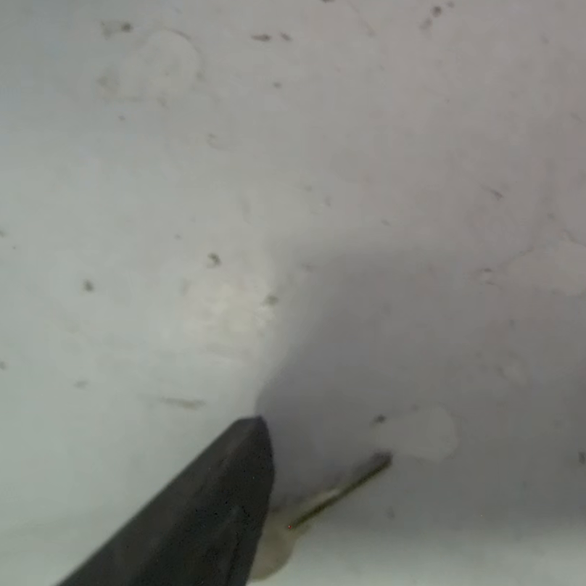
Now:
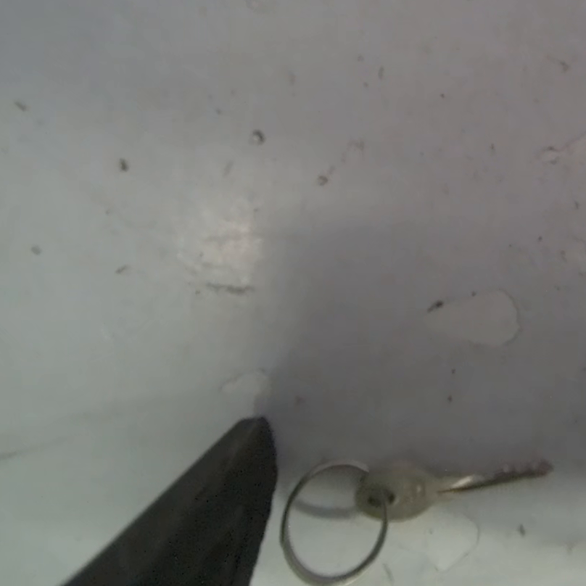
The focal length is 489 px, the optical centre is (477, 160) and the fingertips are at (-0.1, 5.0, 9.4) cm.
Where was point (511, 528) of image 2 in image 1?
out of view
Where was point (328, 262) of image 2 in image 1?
[275, 377]
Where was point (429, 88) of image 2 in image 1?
[373, 215]
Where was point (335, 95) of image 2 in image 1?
[286, 222]
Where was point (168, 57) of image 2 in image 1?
[135, 189]
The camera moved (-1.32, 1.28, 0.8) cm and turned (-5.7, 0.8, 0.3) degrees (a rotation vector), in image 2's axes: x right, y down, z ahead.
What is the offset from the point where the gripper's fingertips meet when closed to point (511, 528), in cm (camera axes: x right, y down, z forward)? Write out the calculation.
Match in image 1: out of view, so can't triangulate
Estimated depth: about 10.6 cm
Right of the camera: about 0.7 cm
Down from the camera: about 7.5 cm
Offset = (right, down, depth) - fingertips = (0.7, 7.5, 10.6) - (-0.1, 5.0, 9.4) = (0.8, 2.5, 1.2) cm
Between the fingers? no
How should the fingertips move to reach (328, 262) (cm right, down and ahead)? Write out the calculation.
Match in image 1: (275, 377)
Lens distortion: small, but non-square pixels can throw off triangulation
Estimated depth: about 9.3 cm
Right of the camera = (x - centre x) * depth / focal length = (328 - 477) * 9.3 / 489 = -2.8 cm
Down from the camera = (y - centre y) * depth / focal length = (262 - 160) * 9.3 / 489 = 1.9 cm
Offset = (right, down, depth) - fingertips = (-2.8, 1.9, 9.3) - (-0.1, 5.0, 9.4) = (-2.7, -3.1, -0.1) cm
Between the fingers? no
